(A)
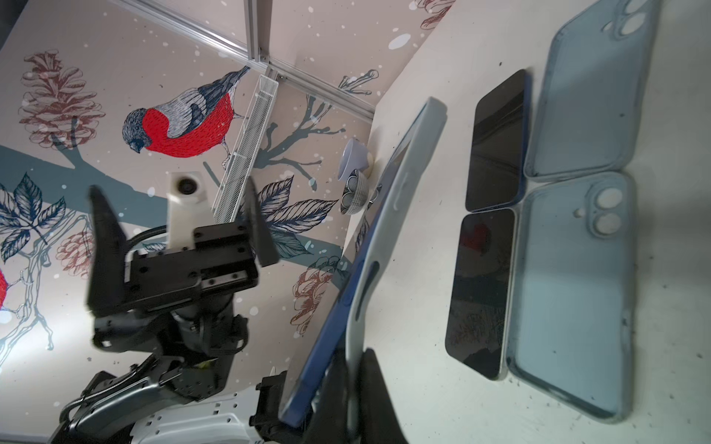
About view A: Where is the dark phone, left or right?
right
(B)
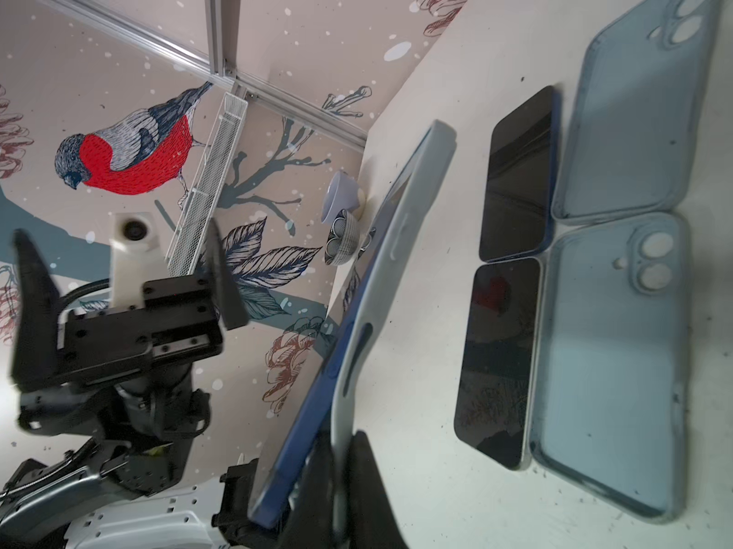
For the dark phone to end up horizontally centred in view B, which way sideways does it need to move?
left
